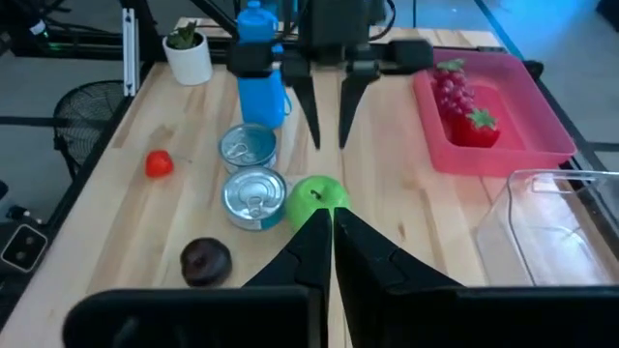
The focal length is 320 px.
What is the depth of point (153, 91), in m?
0.584
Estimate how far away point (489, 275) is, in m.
0.384
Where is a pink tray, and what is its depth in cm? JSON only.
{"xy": [538, 126], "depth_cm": 50.7}
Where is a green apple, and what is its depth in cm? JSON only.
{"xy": [319, 192], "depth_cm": 37.1}
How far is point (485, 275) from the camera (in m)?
0.384
